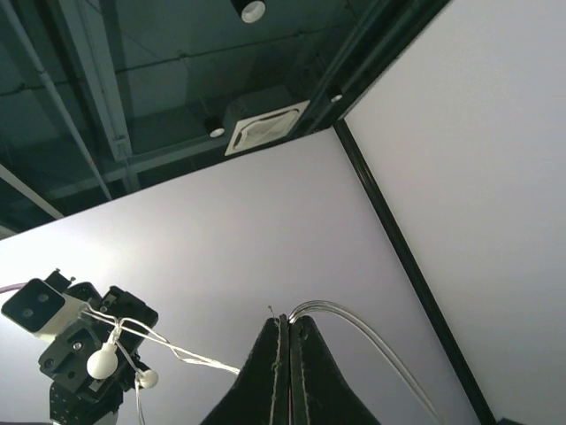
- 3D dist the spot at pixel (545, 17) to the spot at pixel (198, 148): 12 ft
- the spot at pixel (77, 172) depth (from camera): 12 ft
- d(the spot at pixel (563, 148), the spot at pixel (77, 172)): 13 ft
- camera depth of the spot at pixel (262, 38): 11 ft
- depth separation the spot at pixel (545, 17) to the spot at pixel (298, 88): 12 ft
